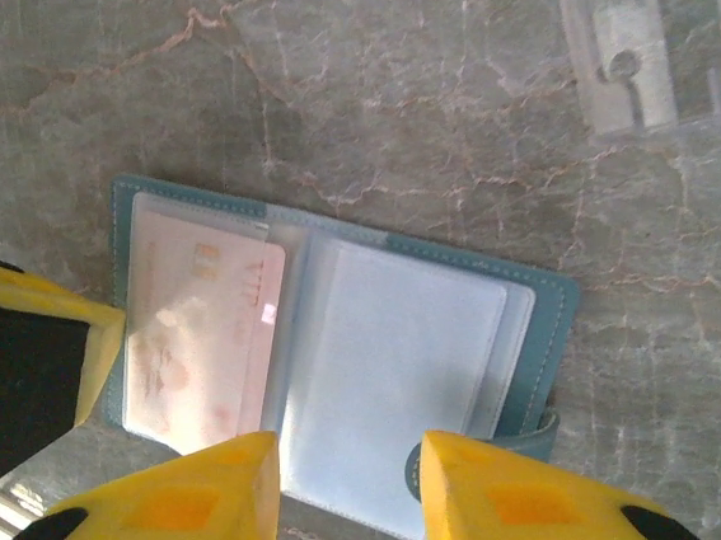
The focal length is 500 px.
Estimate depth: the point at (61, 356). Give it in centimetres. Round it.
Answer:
14
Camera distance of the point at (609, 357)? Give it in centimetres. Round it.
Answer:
15
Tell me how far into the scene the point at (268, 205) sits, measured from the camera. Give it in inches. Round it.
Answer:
7
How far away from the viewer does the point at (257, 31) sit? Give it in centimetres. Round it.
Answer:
16
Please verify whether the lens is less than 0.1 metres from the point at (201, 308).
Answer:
no
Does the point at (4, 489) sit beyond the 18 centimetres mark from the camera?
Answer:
yes
